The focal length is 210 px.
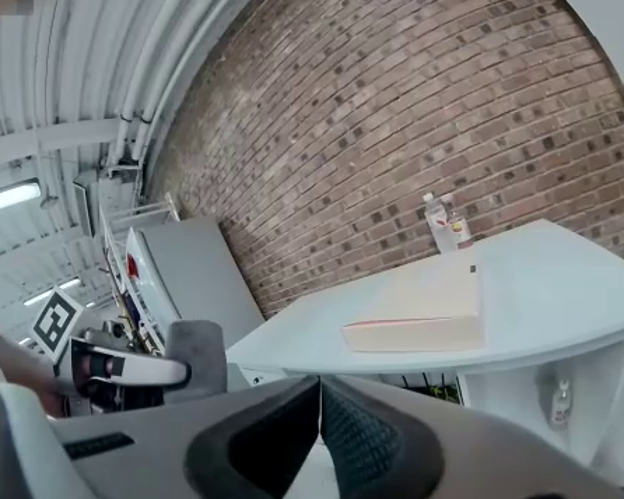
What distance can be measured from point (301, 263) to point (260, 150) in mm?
682

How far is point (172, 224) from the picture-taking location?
1.184 meters

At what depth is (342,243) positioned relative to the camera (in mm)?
1011

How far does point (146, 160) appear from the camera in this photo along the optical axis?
195.6 centimetres

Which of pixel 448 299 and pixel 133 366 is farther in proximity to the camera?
pixel 448 299

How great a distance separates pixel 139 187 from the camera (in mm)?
2068

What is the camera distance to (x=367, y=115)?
2.596ft

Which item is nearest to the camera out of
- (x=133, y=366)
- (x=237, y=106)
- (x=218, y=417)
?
(x=218, y=417)

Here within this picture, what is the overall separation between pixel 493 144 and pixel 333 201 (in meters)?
0.687

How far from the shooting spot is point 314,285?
1175mm

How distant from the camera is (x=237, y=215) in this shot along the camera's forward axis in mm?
1385

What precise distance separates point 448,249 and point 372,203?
361 mm

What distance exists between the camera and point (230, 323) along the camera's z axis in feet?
3.985

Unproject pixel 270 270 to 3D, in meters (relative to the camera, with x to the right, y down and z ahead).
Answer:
(-0.266, 0.133, 1.341)

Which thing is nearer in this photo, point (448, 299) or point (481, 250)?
point (448, 299)

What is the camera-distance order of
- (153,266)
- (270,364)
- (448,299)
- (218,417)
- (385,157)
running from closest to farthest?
(218,417) → (448,299) → (270,364) → (385,157) → (153,266)

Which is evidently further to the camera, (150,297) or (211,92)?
(211,92)

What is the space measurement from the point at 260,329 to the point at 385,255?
671 mm

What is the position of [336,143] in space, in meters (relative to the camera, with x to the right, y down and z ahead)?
(0.106, -0.476, 0.897)

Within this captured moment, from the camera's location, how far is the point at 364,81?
0.752 metres

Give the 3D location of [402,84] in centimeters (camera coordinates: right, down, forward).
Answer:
(34.1, -65.0, 68.1)

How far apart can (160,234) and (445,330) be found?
1.389 m

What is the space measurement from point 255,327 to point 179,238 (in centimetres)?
75.1
